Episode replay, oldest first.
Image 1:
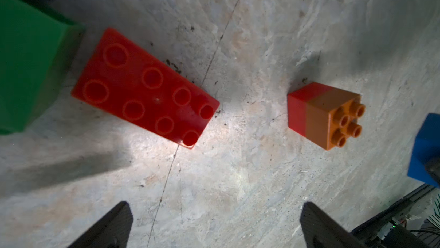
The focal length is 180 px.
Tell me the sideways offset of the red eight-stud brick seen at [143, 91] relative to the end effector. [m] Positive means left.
0.035

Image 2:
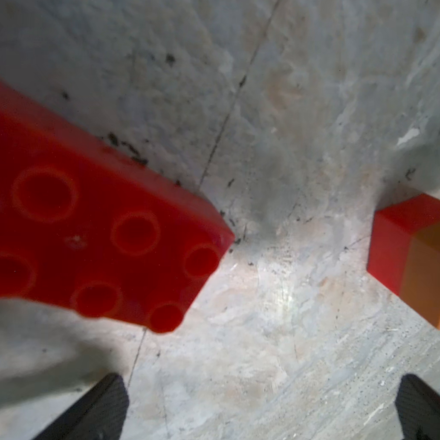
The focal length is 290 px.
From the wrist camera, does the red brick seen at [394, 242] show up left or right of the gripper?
right

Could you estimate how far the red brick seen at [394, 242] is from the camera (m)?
0.121

